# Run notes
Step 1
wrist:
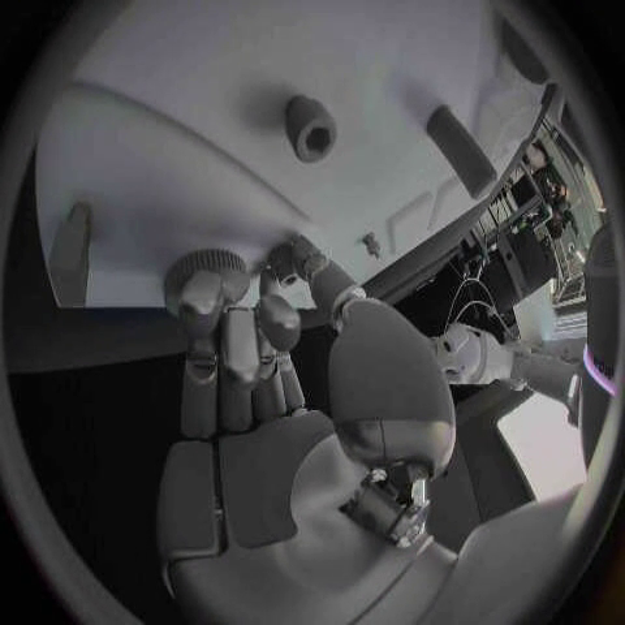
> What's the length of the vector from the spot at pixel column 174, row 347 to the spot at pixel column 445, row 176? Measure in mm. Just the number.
334
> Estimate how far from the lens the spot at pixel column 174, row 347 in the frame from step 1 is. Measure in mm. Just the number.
186
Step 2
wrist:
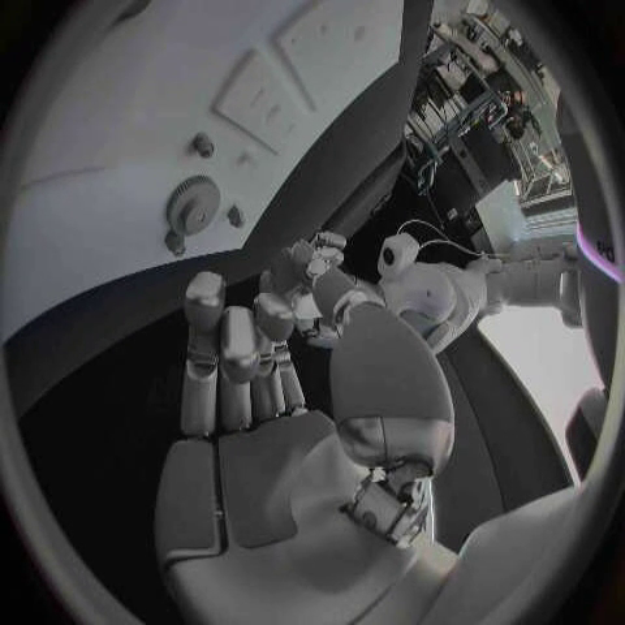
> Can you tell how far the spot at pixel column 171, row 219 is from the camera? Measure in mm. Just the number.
132
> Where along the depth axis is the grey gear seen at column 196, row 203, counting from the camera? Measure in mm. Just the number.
139
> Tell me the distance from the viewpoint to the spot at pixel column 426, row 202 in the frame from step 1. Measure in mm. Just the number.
137
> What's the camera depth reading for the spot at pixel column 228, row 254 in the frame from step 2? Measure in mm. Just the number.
311
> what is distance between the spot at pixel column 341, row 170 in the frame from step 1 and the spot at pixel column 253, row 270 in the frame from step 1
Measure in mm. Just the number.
87
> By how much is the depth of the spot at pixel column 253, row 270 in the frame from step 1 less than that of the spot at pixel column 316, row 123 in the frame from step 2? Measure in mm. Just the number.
57
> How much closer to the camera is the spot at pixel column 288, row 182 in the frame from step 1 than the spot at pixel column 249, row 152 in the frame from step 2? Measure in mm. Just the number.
94
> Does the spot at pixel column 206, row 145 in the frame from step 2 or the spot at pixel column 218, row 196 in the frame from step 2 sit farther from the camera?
spot at pixel column 218, row 196 in the frame from step 2
